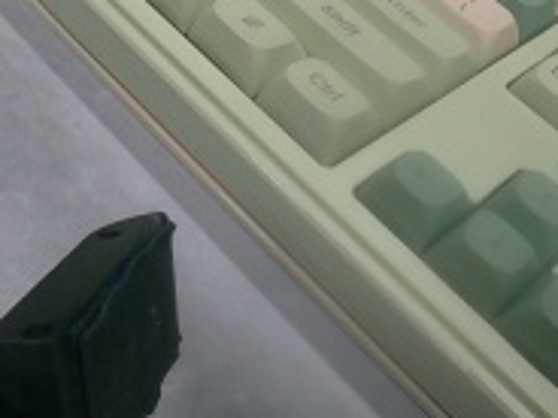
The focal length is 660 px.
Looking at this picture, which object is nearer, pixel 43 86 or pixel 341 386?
pixel 341 386

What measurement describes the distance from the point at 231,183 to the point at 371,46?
1.76 inches

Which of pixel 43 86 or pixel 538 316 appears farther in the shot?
pixel 43 86

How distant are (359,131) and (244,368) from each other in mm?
54

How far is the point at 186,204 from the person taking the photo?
0.151 m

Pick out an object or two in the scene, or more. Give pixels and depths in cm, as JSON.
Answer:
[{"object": "arrow keys", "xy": [492, 237], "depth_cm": 12.5}]

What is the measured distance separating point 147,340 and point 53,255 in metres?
0.057

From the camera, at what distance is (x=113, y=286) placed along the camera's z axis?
0.078 metres

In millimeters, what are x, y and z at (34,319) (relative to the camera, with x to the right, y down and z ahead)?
(-25, 12, 70)

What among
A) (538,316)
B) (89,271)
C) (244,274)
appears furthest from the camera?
(244,274)

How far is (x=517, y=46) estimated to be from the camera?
172 millimetres

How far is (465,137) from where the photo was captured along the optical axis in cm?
14.9

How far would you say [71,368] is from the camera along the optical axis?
0.068 metres

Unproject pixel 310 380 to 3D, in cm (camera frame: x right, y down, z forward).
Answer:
(0.7, 3.4, 13.1)

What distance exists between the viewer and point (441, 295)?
4.86 inches

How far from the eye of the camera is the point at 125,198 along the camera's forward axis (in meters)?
0.149

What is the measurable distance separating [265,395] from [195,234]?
3.9 cm

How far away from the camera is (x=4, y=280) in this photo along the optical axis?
0.431 ft
